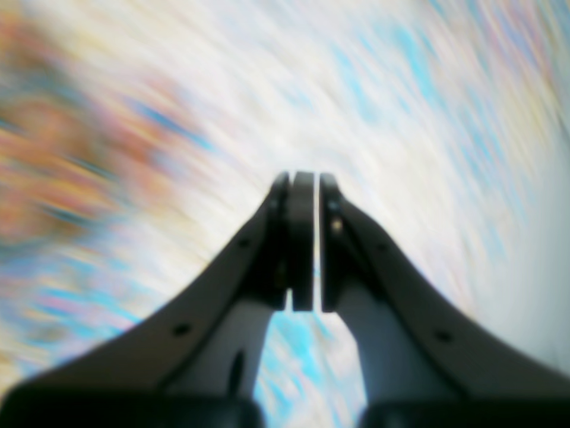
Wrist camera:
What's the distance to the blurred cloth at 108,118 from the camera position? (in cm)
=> 20.9 cm
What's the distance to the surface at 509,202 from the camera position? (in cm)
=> 34.2 cm
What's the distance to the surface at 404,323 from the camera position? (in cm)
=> 5.8 cm
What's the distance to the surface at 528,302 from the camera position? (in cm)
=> 36.5 cm
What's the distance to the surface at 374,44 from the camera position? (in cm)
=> 26.9 cm
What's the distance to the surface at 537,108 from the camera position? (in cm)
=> 34.7 cm
